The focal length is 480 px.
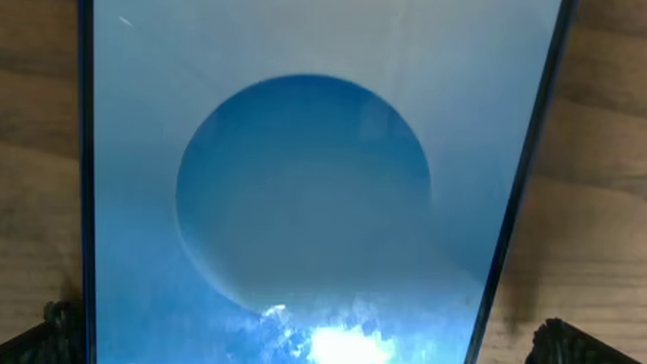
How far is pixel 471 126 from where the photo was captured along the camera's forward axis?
3.22 inches

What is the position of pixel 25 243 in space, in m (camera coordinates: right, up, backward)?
(-0.057, -0.012, -0.088)

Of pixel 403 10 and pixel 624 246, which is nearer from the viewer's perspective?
pixel 403 10

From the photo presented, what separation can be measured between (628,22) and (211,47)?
2.90 inches

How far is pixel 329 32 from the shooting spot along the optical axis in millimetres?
75

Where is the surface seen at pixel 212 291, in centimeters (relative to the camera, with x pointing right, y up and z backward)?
(-2.0, -2.0, -8.6)

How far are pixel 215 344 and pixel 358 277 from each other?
3.0cm

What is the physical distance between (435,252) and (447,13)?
0.136 ft

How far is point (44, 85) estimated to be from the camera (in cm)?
7.9

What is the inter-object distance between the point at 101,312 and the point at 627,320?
0.363 ft

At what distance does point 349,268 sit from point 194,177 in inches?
1.27

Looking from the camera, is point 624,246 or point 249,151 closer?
point 249,151

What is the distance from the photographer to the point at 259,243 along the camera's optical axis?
0.276ft

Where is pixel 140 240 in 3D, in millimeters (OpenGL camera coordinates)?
(-32, -10, -82)

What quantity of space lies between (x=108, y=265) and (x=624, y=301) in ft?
0.351

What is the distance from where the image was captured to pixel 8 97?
79mm

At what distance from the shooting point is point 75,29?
0.253 ft

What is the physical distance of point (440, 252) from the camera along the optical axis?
0.088m

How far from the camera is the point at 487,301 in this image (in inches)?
3.68

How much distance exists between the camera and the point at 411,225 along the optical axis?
0.086 meters

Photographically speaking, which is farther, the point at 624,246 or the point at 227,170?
the point at 624,246
